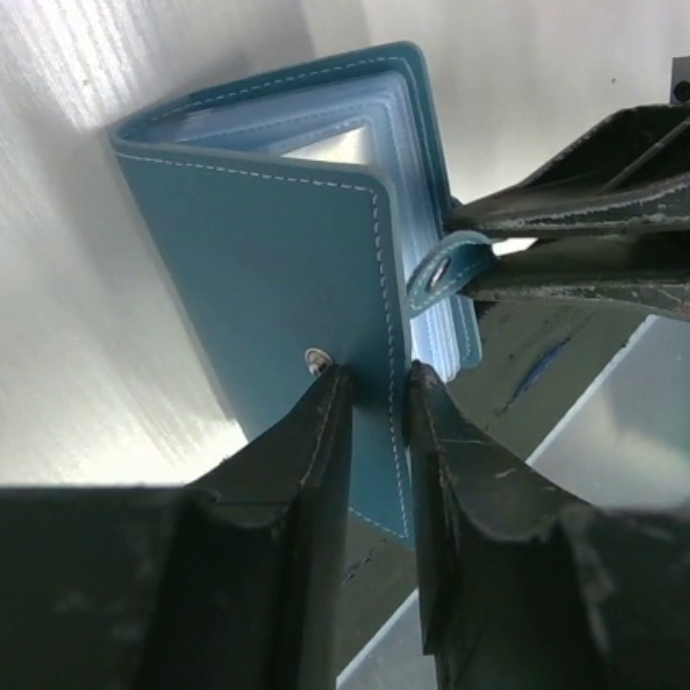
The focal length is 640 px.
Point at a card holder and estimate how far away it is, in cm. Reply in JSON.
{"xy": [292, 194], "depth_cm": 12.2}
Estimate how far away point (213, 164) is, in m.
0.130
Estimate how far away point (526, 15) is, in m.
0.246
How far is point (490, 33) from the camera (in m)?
0.235
